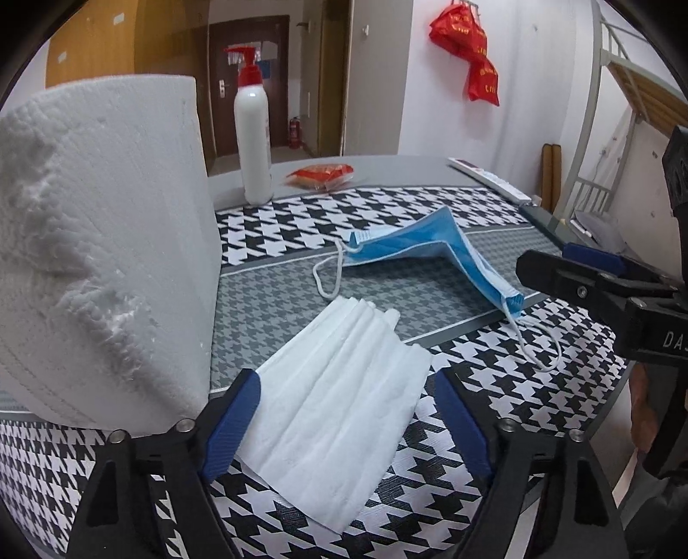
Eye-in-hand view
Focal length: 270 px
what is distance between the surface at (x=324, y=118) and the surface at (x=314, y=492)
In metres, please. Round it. 2.85
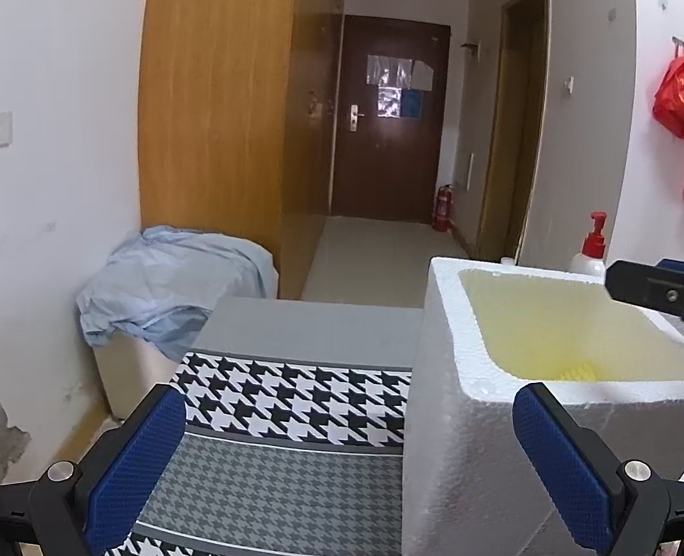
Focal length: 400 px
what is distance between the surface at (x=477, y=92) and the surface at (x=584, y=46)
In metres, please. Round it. 1.71
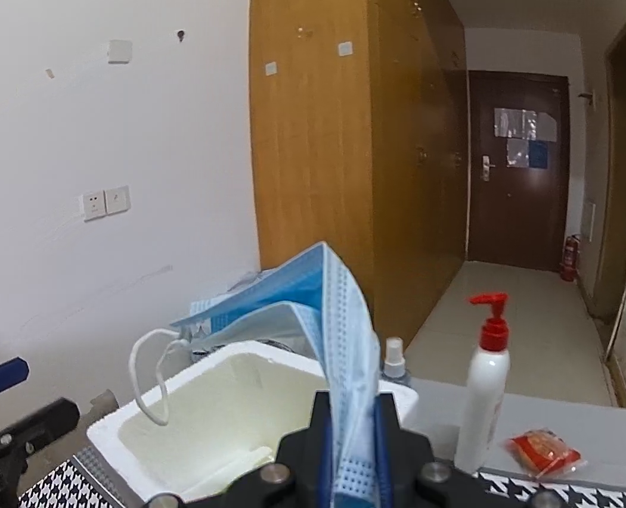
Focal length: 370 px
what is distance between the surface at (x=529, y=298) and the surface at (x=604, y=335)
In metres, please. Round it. 0.80
